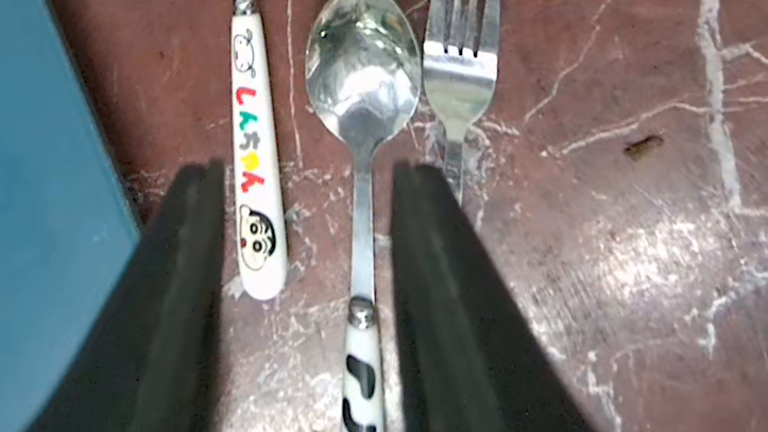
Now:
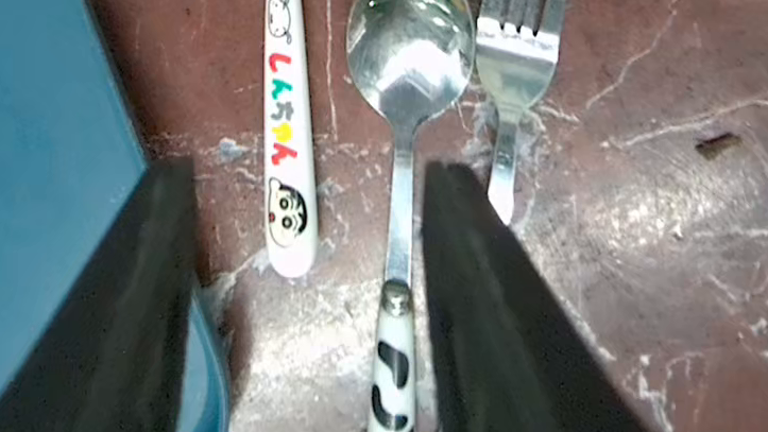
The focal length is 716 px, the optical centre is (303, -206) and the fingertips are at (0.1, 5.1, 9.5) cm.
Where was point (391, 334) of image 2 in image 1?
[358, 348]
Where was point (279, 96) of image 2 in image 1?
[246, 126]
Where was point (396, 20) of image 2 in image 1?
[348, 49]
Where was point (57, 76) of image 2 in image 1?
[41, 123]
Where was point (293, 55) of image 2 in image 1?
[258, 88]
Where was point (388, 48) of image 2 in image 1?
[342, 75]
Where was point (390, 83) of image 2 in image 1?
[347, 108]
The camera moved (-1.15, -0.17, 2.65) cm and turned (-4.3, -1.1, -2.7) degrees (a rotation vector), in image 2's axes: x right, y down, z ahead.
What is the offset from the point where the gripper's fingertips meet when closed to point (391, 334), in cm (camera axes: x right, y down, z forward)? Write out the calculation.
Match in image 1: (358, 348)
Lens distortion: small
With the camera's turn undone = (358, 348) rotated by (4.3, 1.1, 2.7) degrees = (345, 269)
Parallax in y = 269 - 334 = -65 px
Pixels from centre = 269 - (-206) = 475 px
Depth = (focal length · move down - pixels from centre · move ahead) / parallax = (716 · (-0.17) - 475 · 2.65) / (-65) = (-121.72 - 1258.75) / (-65) = -1380.47 / (-65) = 21.2 cm
Right of the camera ≈ 2.6 cm
Down from the camera ≈ 15.0 cm
Offset = (right, down, depth) - fingertips = (2.6, 15.0, 21.2) - (0.1, 5.1, 9.5) = (2.5, 9.9, 11.7) cm
If I closed now, would that point be between the fingertips? no
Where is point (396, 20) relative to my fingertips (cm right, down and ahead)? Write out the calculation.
Match in image 1: (348, 49)
Lens distortion: small
With the camera's turn undone = (348, 49) rotated by (4.3, 1.1, 2.7) degrees = (350, -8)
Parallax in x = 350 - 396 = -46 px
Pixels from centre = 350 - 303 = 47 px
Depth = (focal length · move right - pixels from centre · move ahead) / parallax = (716 · (-1.15) - 47 · 2.65) / (-46) = (-823.4 - 124.55) / (-46) = -947.95 / (-46) = 20.6 cm
Right of the camera ≈ 2.7 cm
Down from the camera ≈ 6.1 cm
Offset = (right, down, depth) - fingertips = (2.7, 6.1, 20.6) - (0.1, 5.1, 9.5) = (2.6, 1.0, 11.1) cm
If I closed now, would that point be between the fingertips? no
